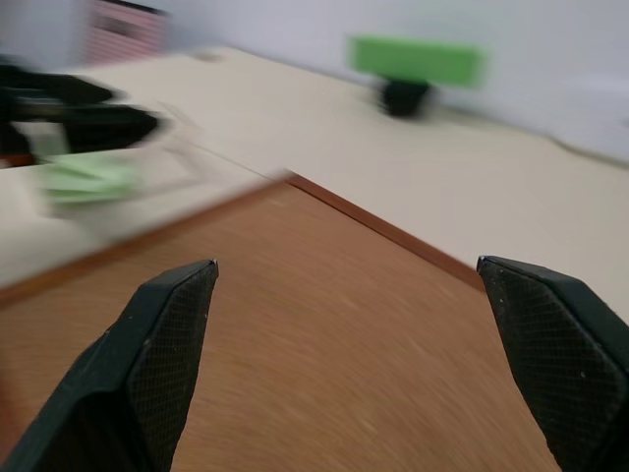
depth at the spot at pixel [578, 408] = 64 mm
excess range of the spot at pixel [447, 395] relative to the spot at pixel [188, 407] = 130 mm
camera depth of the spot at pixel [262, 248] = 301 mm
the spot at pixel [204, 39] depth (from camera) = 876 mm
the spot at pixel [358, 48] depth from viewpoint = 582 mm
